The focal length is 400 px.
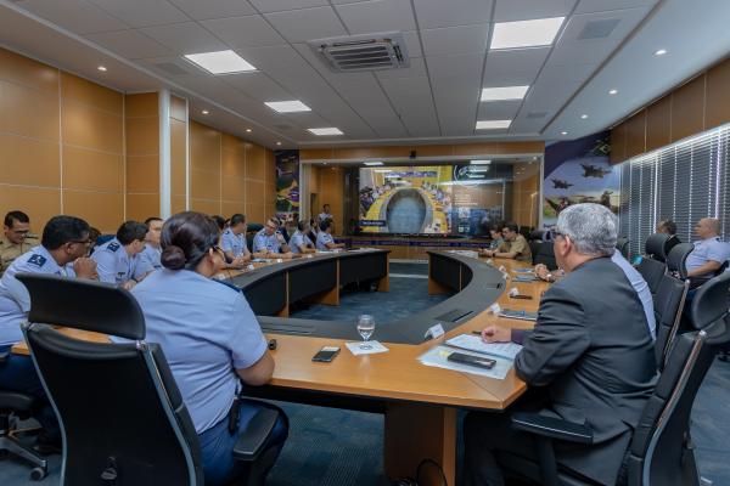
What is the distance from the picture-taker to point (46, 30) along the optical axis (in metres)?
3.90

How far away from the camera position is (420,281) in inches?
333

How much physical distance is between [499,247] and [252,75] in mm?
4464

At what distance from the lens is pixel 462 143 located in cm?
950

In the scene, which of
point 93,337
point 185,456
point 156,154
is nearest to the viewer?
point 185,456

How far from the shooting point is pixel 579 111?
6.64m

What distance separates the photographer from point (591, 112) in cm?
674

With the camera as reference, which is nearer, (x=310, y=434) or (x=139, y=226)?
(x=310, y=434)

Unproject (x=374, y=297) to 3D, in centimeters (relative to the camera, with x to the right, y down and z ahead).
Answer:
(15, 91, 669)

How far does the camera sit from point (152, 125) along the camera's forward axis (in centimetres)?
572

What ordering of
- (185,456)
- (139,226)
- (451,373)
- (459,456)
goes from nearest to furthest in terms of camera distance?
1. (185,456)
2. (451,373)
3. (459,456)
4. (139,226)

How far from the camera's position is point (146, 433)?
104cm

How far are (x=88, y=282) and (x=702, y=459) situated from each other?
2977mm

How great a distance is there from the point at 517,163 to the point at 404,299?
590 cm

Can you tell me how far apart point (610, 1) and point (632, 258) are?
574 centimetres

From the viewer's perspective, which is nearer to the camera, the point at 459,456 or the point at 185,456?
the point at 185,456

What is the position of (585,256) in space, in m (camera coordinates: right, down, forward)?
(0.81, 0.05, 1.46)

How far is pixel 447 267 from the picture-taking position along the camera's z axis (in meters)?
6.41

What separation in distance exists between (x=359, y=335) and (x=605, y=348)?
43.7 inches

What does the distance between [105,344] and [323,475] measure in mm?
1495

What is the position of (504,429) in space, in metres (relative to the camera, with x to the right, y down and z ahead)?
(0.49, 0.65, 1.40)

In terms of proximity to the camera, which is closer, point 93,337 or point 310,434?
point 93,337

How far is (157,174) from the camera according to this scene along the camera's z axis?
5.74m
